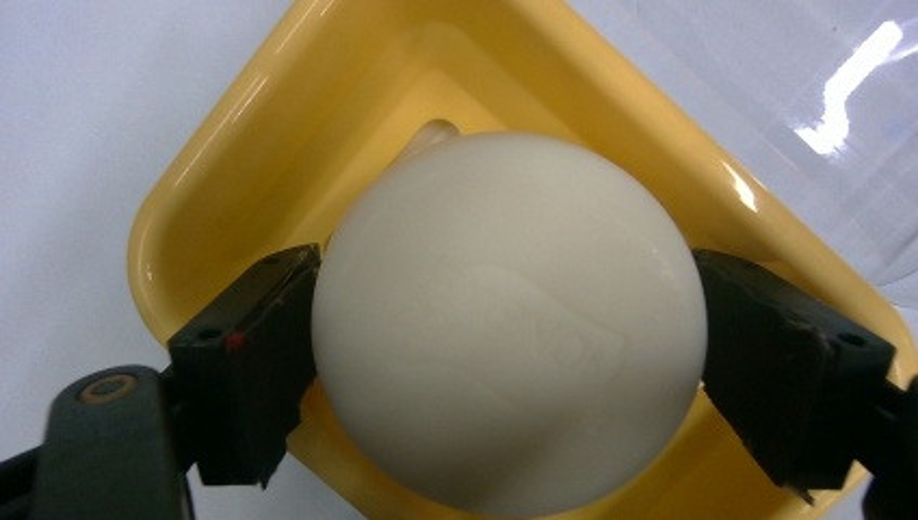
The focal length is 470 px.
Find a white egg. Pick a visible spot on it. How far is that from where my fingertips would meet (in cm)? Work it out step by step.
Where the fingertips would meet: at (499, 291), depth ≈ 11.4 cm
White egg: at (507, 306), depth ≈ 6.9 cm
Forward = object depth - fingertip depth = 6.9 - 11.4 = -4.5 cm
Right of the fingertips ≈ -0.3 cm
Down from the fingertips ≈ -0.1 cm
Straight-line distance = sqrt(forward^2 + right^2 + down^2) = sqrt((-4.5)^2 + (-0.3)^2 + (-0.1)^2) = 4.5 cm
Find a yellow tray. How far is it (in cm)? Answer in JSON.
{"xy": [364, 70], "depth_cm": 9.6}
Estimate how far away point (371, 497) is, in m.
0.099
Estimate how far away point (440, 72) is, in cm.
10.0
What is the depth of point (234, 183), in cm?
9.1
